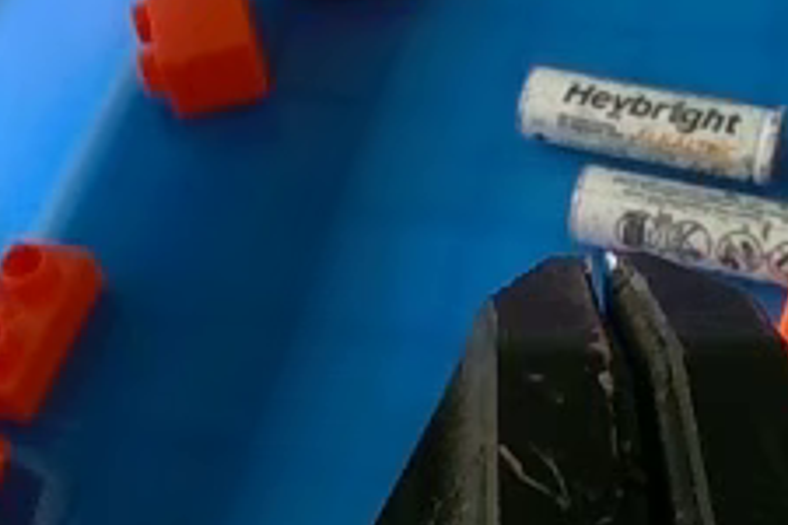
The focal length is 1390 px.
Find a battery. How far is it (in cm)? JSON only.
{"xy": [600, 117], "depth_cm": 23.8}
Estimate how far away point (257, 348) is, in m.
0.230
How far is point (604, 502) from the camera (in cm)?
6.7
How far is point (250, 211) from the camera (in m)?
0.250
